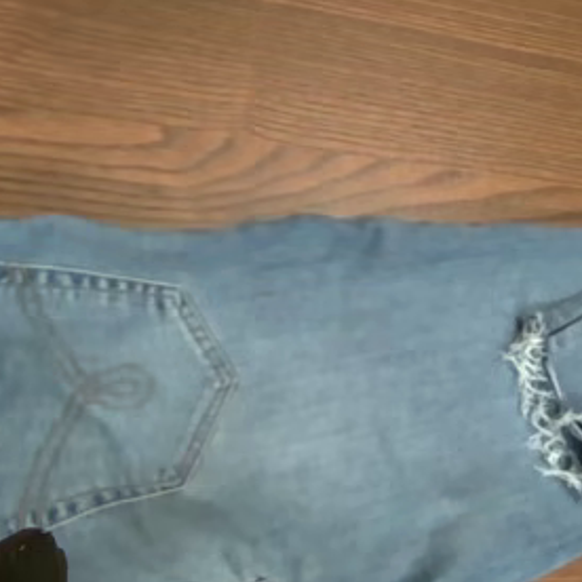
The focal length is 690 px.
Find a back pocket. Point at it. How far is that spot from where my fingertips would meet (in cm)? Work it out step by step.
Where the fingertips would meet: at (385, 569), depth ≈ 9.5 cm
Back pocket: at (87, 367), depth ≈ 36.6 cm
Ahead = object depth - fingertip depth = 36.6 - 9.5 = 27.1 cm
Right of the fingertips ≈ -16.2 cm
Down from the fingertips ≈ -1.2 cm
Distance = sqrt(ahead^2 + right^2 + down^2) = sqrt(27.1^2 + (-16.2)^2 + (-1.2)^2) = 31.6 cm
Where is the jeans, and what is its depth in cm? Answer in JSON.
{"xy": [355, 412], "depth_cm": 41.2}
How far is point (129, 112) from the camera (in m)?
0.385
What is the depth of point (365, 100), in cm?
43.3
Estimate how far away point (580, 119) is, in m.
0.485
